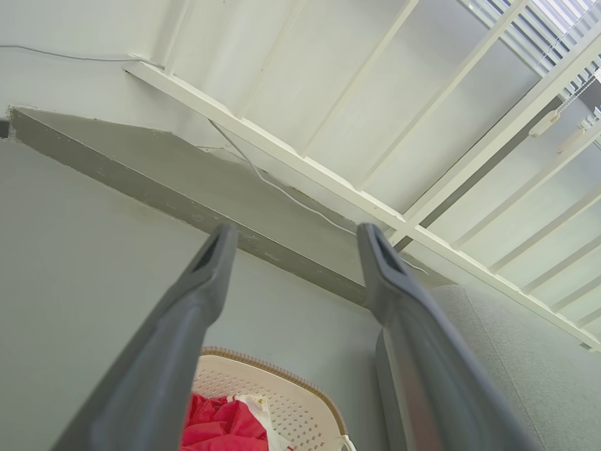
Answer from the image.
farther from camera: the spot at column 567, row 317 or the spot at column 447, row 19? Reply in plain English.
Comparing the spot at column 447, row 19 and the spot at column 567, row 317, the more distant object is the spot at column 567, row 317.

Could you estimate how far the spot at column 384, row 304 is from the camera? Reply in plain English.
Seen from the camera, the spot at column 384, row 304 lies at a depth of 0.083 m.

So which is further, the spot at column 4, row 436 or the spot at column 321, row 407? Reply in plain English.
Between the spot at column 321, row 407 and the spot at column 4, row 436, the one that lies farther from the camera is the spot at column 321, row 407.

